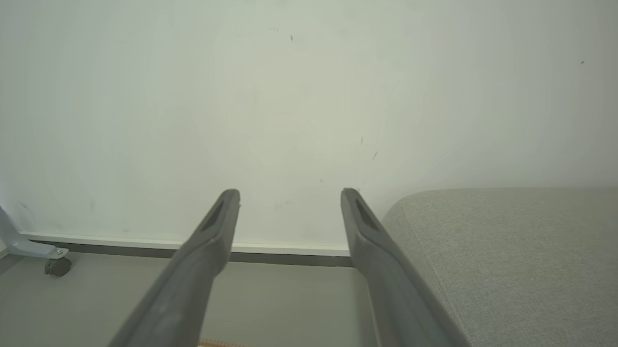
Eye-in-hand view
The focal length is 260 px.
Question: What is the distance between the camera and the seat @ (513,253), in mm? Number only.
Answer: 292

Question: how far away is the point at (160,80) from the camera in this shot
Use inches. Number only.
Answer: 21.2

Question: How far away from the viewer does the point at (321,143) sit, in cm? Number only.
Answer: 57.1

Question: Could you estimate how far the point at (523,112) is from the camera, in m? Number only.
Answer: 0.509

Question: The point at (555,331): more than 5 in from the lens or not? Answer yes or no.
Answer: Yes.

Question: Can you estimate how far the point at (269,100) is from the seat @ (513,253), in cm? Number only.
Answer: 47.6

